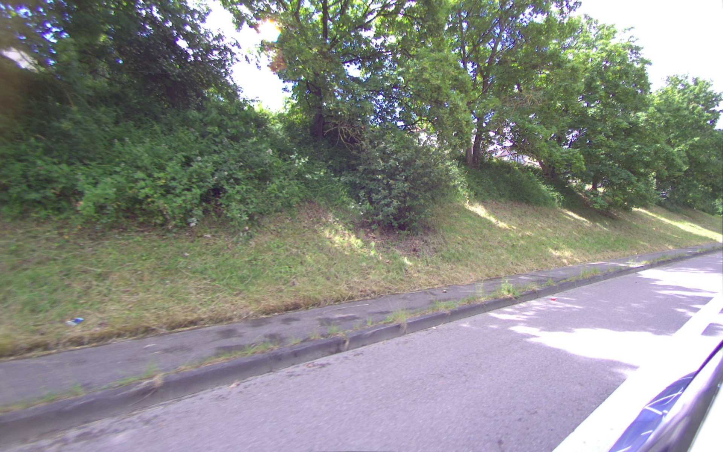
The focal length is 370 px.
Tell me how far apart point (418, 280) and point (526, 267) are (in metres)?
4.52

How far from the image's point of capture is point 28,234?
5687 mm

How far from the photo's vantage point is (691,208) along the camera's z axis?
157 ft

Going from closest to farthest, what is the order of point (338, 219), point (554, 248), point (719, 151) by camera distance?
point (338, 219), point (554, 248), point (719, 151)

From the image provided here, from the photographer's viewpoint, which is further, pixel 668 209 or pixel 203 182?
pixel 668 209

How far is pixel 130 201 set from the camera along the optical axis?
22.8 ft

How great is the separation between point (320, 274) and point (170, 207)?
9.88 feet

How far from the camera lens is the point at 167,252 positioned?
634 centimetres

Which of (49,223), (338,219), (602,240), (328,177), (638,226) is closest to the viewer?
(49,223)

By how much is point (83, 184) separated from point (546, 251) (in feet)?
42.4

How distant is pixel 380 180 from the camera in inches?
426

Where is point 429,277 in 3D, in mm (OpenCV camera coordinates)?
(1612, 1191, 8264)

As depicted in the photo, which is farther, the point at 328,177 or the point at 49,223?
the point at 328,177

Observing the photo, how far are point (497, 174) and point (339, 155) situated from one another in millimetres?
10542

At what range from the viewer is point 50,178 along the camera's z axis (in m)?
6.29

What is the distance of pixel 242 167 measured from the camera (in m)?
8.84

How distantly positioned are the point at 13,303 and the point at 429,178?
28.7 feet

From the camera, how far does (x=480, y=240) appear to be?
1210cm

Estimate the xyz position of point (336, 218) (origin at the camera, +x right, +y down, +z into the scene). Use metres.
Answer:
(-0.55, -0.08, 9.89)

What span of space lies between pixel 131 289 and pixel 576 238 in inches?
642

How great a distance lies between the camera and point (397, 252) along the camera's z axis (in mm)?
9395

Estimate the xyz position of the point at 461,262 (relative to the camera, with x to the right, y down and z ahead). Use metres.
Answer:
(2.71, 1.02, 9.70)

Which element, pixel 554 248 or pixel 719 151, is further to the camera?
pixel 719 151
